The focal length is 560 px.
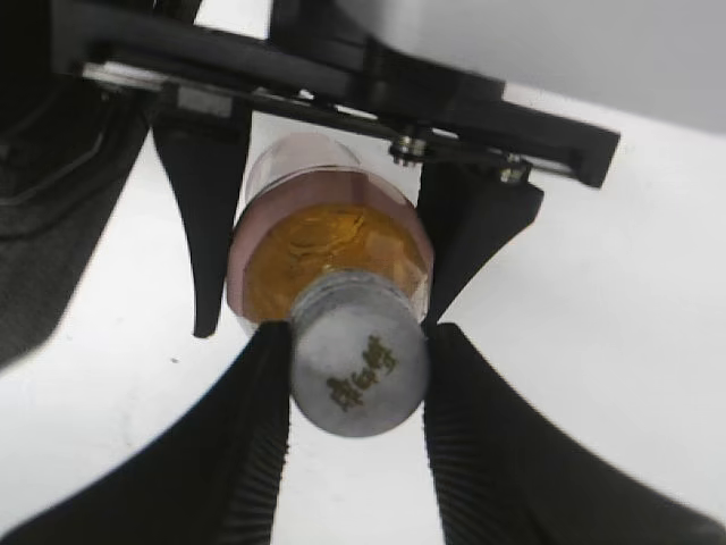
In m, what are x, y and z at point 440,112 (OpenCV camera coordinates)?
(0.017, -0.032, 0.130)

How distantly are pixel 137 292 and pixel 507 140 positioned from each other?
0.778 feet

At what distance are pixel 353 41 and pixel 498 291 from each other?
0.847ft

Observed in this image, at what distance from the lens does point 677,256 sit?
1.232 feet

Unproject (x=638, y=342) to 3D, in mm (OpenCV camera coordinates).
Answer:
(187, 63, 386)

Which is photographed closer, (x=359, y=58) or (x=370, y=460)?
(x=359, y=58)

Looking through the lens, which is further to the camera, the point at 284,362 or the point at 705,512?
the point at 705,512

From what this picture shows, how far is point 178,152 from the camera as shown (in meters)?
0.14

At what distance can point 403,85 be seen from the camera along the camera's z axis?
4.91 inches

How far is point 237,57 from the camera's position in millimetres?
134

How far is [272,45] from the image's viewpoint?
0.441 ft

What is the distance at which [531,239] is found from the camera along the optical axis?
1.161ft

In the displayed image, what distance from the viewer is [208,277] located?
165 millimetres

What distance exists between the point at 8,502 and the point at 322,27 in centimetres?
34.4

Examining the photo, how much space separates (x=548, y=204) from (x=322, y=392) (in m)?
0.28

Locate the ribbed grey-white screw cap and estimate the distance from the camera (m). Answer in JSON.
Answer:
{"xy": [360, 363], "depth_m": 0.110}

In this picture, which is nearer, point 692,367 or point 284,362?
point 284,362

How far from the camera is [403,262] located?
14.8 cm
